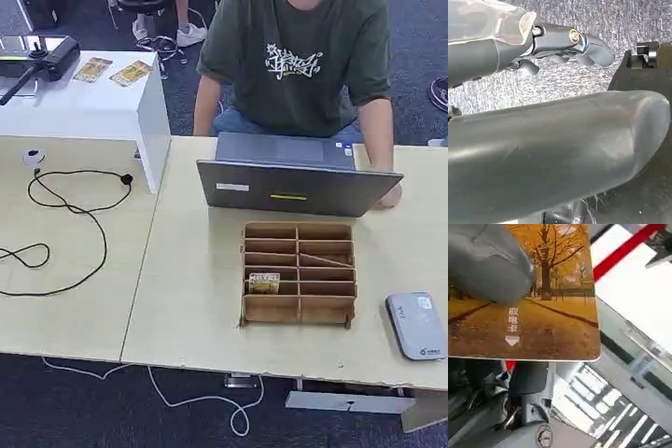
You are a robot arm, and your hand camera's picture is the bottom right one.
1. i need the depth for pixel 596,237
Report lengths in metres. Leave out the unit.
3.85
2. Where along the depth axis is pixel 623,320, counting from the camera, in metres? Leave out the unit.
3.53
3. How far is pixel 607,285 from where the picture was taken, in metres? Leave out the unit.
3.59
